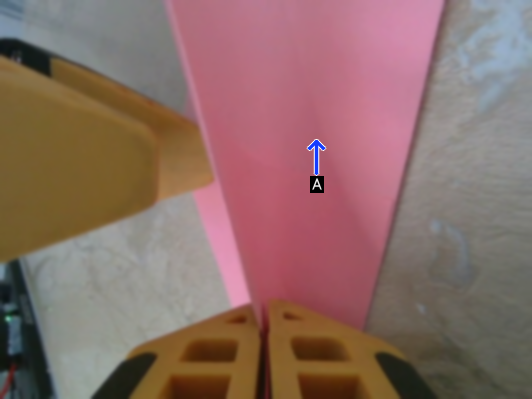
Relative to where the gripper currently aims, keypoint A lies 1 inch to the right and 2 inches up.
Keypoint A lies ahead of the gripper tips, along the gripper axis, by 1 inch.
